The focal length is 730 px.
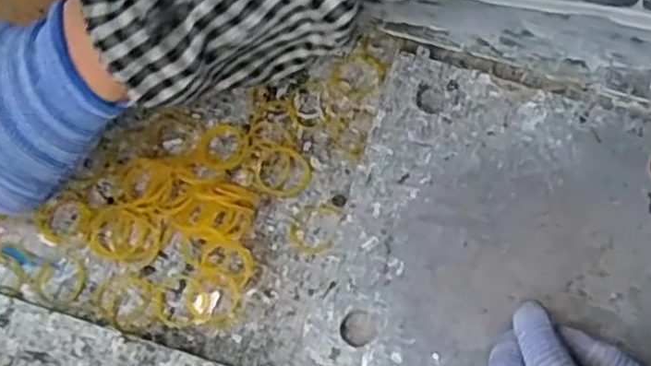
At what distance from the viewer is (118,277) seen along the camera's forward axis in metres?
0.418

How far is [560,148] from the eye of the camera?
412 mm

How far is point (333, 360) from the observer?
391 mm

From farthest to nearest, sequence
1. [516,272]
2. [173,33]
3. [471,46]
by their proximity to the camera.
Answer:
[471,46]
[516,272]
[173,33]

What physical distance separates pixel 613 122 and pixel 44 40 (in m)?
0.308

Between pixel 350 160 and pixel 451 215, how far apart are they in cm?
6.7

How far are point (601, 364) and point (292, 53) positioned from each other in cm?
21.8

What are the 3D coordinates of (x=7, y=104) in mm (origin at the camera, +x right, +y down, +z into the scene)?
(-147, -36, 346)

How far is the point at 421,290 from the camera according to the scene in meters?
0.399

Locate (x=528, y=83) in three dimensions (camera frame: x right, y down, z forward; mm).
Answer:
(121, -60, 428)

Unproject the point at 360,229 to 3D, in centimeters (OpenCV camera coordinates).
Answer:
(2.0, 2.6, 40.7)

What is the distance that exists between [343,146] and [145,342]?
0.512ft

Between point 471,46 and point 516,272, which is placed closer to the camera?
point 516,272

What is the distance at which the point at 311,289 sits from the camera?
16.06 inches

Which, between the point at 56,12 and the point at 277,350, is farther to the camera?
the point at 277,350

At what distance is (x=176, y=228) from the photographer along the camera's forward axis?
42.0 cm

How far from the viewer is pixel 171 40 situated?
32.2 cm

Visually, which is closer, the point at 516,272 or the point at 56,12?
the point at 56,12

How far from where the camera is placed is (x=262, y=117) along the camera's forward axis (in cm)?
43.6

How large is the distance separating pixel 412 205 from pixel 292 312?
0.090m

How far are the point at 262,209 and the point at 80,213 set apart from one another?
10.5 centimetres

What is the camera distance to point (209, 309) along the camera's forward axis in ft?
1.336

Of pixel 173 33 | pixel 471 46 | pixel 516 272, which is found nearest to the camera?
pixel 173 33
